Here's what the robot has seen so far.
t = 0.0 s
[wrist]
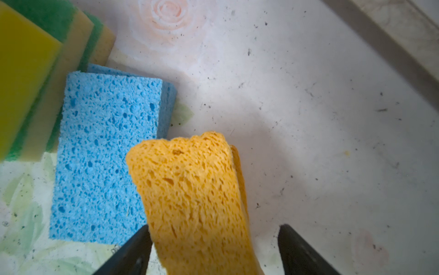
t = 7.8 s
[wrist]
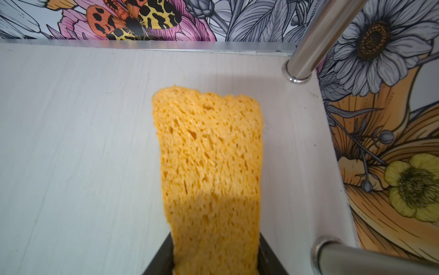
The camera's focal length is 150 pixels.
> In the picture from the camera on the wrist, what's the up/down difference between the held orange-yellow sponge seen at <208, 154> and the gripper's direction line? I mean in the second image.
Up by 52 mm.
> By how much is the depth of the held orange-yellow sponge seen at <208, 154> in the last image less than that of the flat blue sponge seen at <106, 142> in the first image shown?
46 mm.
